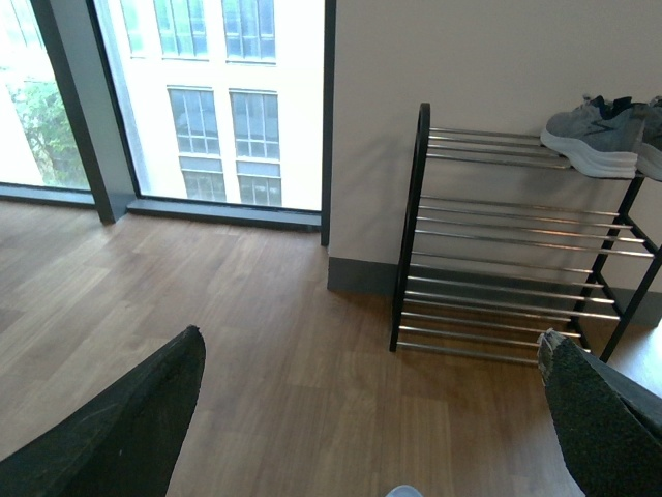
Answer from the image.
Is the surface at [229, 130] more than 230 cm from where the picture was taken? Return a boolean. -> false
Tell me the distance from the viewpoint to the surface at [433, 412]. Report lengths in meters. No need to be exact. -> 0.78 m
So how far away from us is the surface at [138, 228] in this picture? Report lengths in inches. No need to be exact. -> 54 in
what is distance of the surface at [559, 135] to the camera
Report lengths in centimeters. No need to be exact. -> 65 cm
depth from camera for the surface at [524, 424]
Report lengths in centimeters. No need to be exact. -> 75 cm
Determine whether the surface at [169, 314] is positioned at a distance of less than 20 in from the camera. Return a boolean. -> false
